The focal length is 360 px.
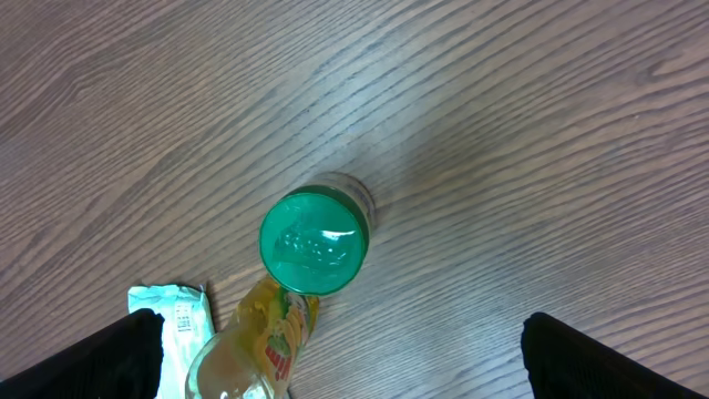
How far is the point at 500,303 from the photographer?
0.29 meters

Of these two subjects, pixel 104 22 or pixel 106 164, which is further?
pixel 106 164

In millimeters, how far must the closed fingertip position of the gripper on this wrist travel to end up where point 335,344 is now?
244

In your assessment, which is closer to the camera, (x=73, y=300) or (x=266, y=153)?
(x=266, y=153)

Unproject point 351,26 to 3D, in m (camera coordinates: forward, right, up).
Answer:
(0.264, 0.000, 0.126)

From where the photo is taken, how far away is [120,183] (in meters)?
0.31

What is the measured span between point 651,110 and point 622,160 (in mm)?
38

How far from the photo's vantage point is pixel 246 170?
0.972ft

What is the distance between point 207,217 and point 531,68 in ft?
0.92

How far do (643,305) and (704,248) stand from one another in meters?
0.06

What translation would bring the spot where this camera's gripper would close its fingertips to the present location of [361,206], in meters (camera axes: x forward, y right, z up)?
(0.137, 0.007, 0.029)

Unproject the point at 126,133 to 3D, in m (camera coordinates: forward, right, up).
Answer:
(0.303, -0.191, 0.054)

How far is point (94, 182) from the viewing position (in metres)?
0.32

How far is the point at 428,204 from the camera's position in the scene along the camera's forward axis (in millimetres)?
284

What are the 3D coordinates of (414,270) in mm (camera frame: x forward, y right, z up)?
(296, 52, -60)

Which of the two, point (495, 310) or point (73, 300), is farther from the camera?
point (73, 300)

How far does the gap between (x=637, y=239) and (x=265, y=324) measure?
0.28 meters

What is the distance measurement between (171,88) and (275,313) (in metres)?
0.20

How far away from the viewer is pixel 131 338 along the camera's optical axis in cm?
8.2

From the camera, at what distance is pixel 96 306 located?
34.3 centimetres

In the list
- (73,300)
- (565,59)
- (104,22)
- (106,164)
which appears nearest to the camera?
(565,59)

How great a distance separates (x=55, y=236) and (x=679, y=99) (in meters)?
0.52

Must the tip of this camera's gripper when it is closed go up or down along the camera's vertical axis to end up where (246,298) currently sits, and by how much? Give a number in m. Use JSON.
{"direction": "down", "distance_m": 0.040}

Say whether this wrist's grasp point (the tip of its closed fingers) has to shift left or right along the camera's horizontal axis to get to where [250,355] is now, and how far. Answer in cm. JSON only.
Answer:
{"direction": "left", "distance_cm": 5.9}

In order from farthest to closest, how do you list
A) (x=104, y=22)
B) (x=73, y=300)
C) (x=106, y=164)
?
(x=73, y=300) > (x=106, y=164) > (x=104, y=22)

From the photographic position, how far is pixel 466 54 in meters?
0.26

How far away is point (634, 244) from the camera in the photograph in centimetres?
27.0
